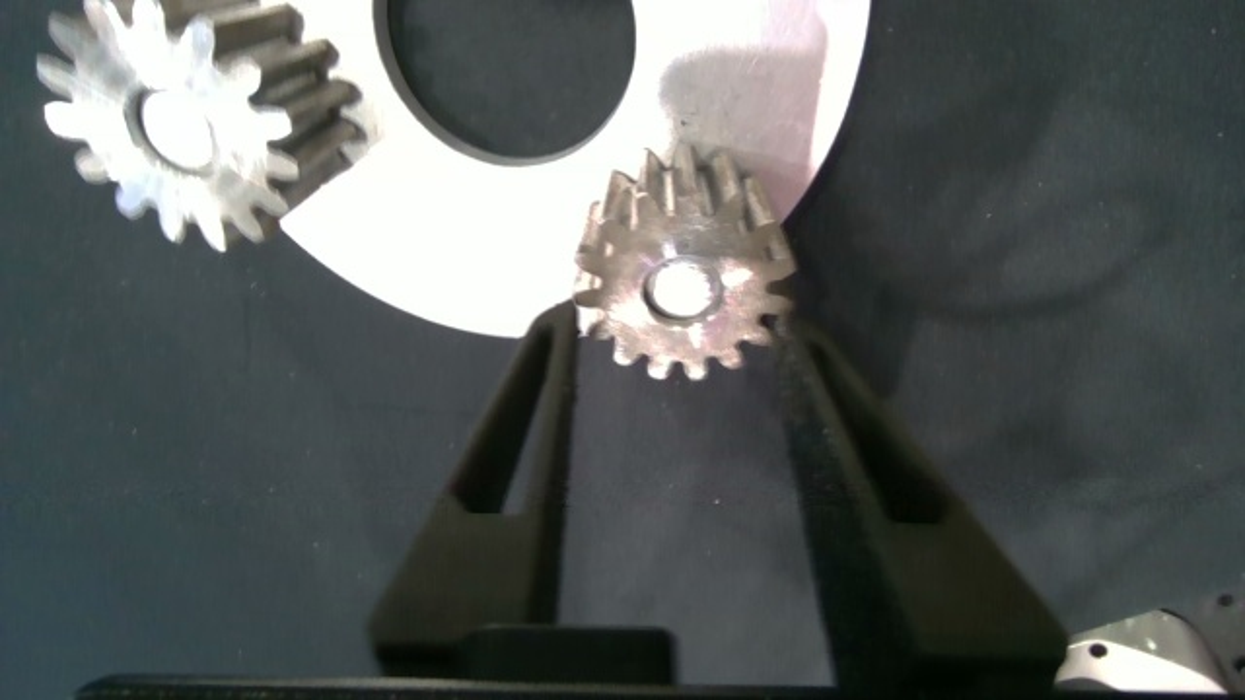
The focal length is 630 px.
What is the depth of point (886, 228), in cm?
14.8
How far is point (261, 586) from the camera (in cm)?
23.1
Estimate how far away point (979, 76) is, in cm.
12.9
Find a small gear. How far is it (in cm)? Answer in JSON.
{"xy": [685, 253], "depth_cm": 11.5}
